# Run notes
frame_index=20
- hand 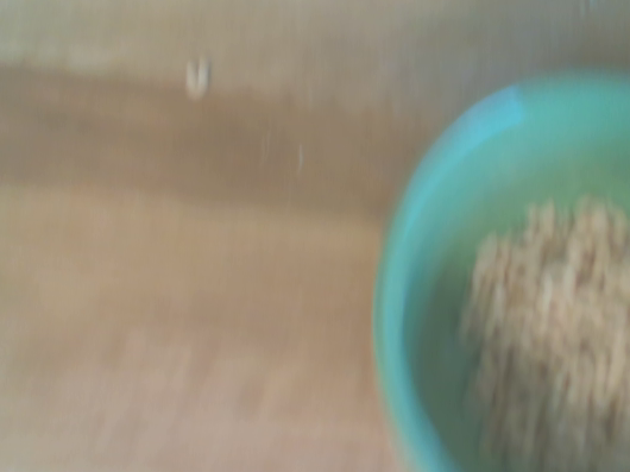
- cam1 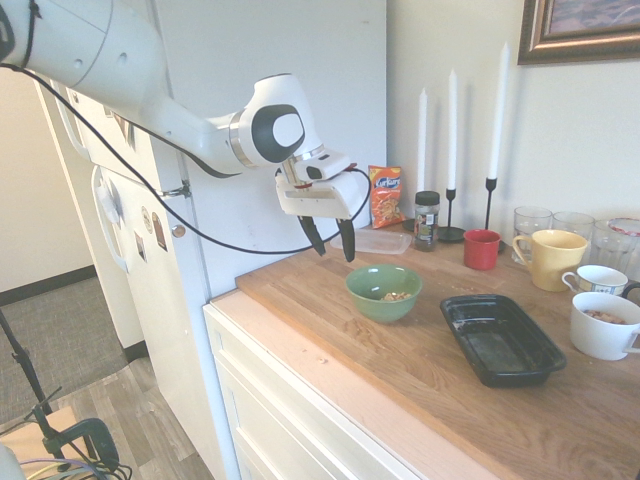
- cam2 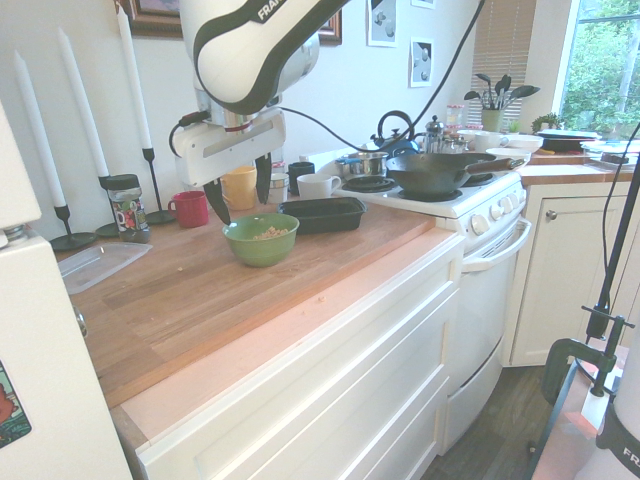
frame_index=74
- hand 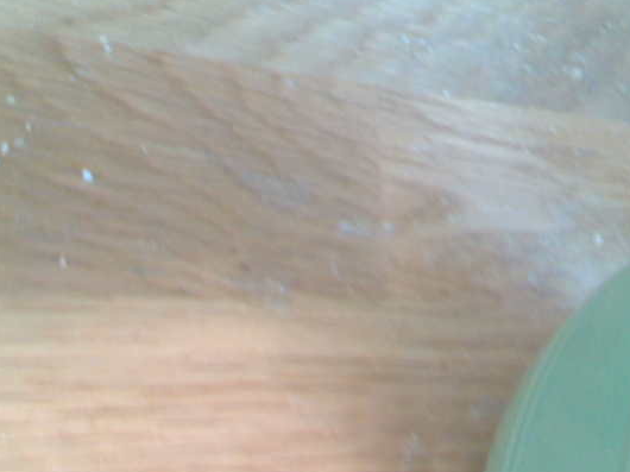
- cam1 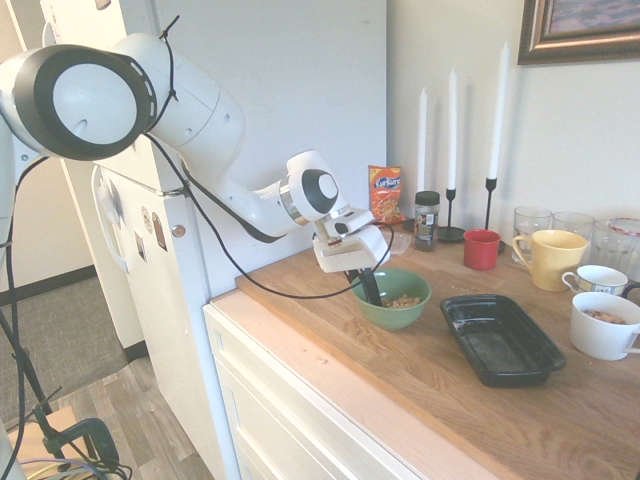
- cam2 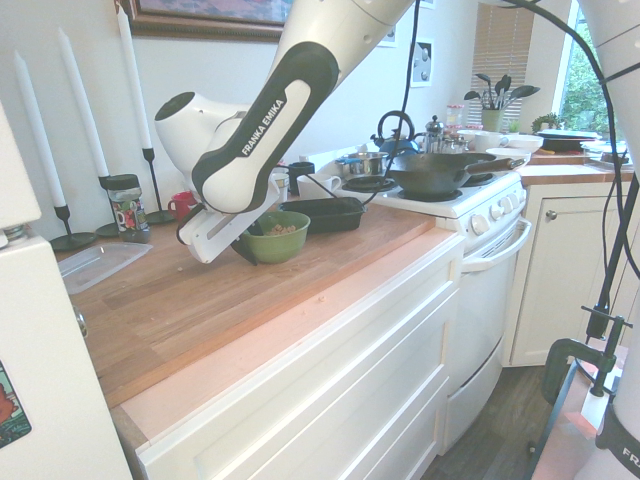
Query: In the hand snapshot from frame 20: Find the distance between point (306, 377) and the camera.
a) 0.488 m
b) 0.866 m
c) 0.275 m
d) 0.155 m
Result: c)
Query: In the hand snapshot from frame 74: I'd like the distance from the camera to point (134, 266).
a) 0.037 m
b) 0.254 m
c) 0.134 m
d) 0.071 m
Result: c)
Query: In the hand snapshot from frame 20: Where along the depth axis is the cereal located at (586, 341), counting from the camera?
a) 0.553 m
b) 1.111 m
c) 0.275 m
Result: c)
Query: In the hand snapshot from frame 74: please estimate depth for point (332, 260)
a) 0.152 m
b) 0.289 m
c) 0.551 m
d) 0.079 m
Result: a)
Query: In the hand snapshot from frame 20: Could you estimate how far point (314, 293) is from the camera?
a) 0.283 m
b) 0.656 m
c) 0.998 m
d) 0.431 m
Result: a)
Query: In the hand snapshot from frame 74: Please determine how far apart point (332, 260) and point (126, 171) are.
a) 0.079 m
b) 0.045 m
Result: b)
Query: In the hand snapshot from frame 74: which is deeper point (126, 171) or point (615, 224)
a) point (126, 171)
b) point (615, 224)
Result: b)
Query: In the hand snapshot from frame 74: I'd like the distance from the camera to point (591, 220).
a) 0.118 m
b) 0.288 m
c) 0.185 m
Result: c)
